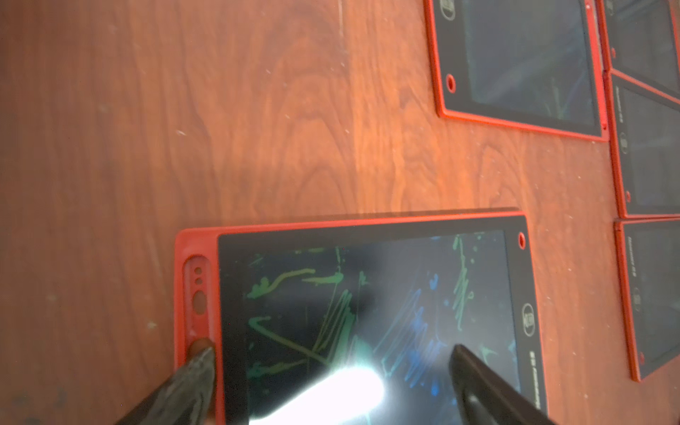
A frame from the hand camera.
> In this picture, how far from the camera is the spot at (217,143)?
About 10 centimetres.
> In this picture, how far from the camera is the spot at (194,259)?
About 9 centimetres.
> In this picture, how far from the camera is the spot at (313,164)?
About 12 centimetres.
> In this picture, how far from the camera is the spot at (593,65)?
About 23 centimetres.
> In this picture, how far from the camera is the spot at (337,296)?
About 11 centimetres.
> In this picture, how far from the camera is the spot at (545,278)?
About 18 centimetres.
